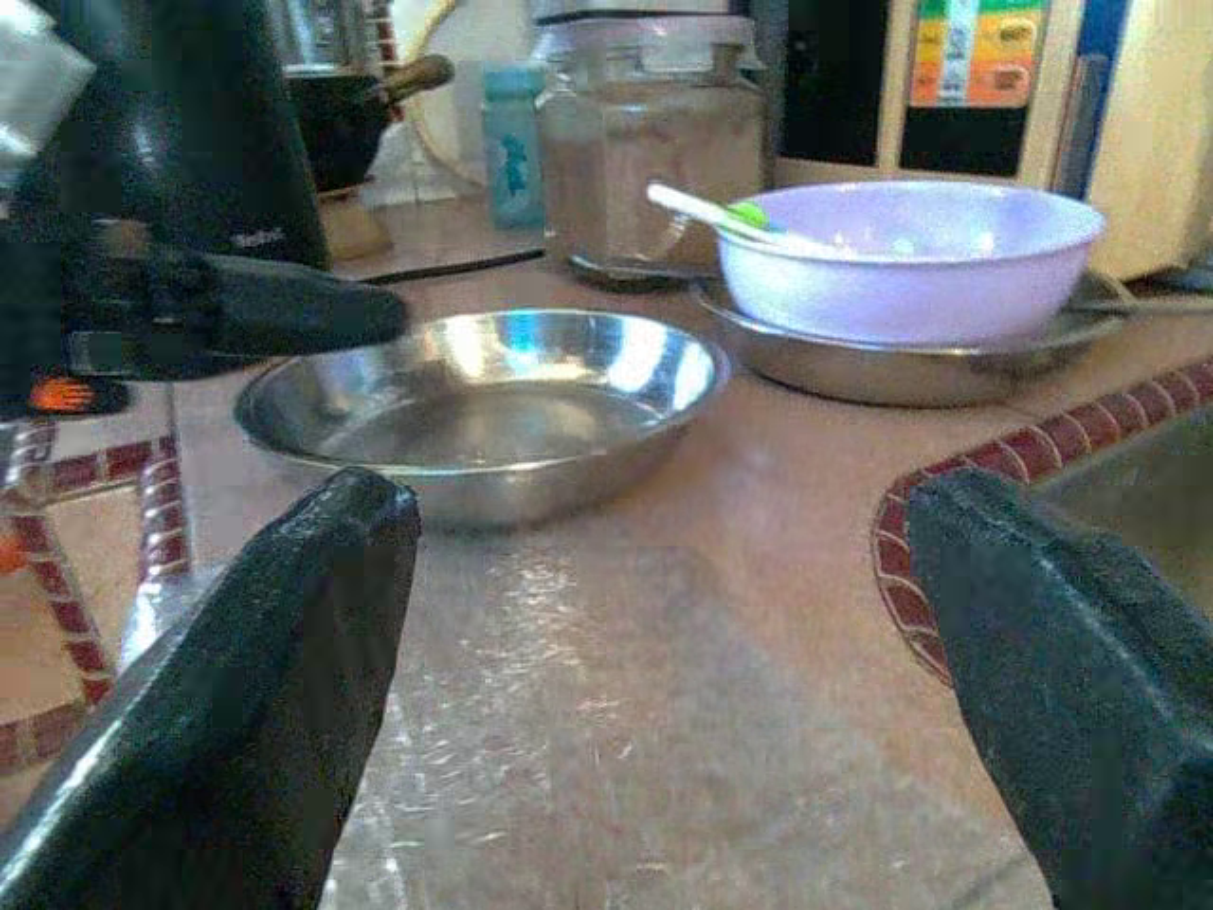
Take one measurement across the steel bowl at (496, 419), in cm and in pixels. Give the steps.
Physical size ≈ 13.3 cm
Endpoints: (261, 447), (713, 395)
Size in pixels = √((713 - 261)² + (447 - 395)²) = 455 px
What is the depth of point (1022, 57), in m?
0.353
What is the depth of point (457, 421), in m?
0.299
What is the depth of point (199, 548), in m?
0.233
